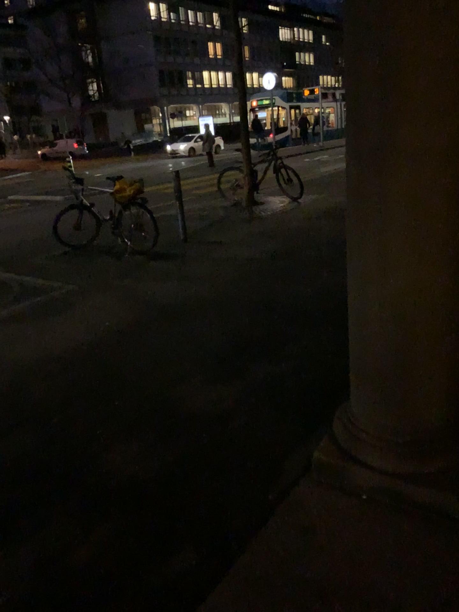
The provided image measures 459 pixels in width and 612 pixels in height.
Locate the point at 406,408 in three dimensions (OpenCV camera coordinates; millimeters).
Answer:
(657, 405, 1885)

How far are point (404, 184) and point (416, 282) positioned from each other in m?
0.33

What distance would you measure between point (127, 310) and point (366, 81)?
319cm

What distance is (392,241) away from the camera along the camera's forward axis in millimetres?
1688

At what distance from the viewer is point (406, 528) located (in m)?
1.79

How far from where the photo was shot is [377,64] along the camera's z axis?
1529 millimetres

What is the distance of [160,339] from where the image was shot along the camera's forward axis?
372cm

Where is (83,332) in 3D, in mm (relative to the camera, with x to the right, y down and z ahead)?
(-1140, 260, 4020)

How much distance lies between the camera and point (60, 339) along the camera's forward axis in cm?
392

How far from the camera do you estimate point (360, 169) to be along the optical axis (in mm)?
1684

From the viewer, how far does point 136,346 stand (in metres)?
3.65

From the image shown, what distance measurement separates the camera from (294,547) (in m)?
1.76

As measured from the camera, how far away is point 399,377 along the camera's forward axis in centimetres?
185

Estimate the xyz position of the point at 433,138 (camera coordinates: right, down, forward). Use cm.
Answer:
(62, -49, 156)

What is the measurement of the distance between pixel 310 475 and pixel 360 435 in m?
0.29

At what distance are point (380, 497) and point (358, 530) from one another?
0.17 metres
